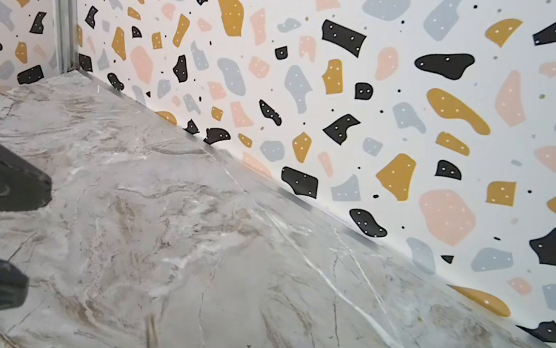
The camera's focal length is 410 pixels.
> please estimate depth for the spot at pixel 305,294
462 mm
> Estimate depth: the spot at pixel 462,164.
518 mm
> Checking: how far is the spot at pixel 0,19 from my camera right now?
634 mm
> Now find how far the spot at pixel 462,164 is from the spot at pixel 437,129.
44 mm
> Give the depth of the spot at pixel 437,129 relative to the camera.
517 mm
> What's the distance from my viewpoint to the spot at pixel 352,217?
604 mm
